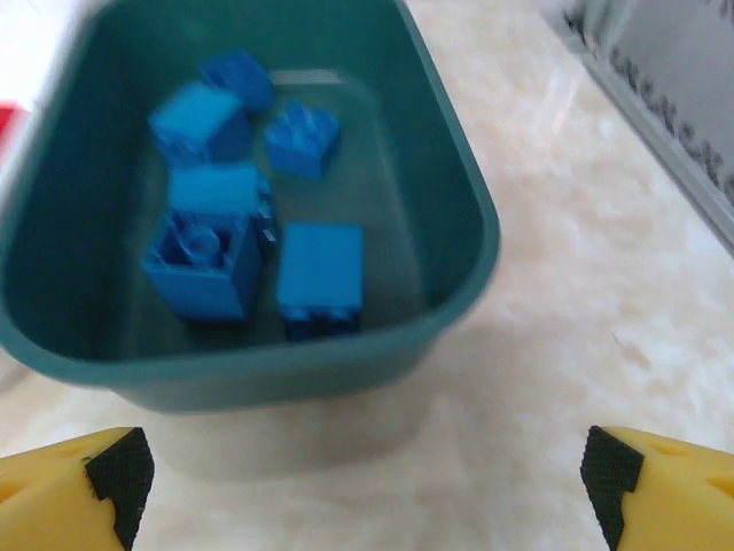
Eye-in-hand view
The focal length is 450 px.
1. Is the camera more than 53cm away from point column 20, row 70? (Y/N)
N
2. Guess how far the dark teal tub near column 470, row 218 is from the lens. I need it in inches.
6.3in
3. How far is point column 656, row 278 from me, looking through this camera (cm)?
22.6cm
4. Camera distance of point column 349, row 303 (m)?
0.171m
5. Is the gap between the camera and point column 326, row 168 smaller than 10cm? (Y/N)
N
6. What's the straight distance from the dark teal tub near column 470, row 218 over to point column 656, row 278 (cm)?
12.9cm
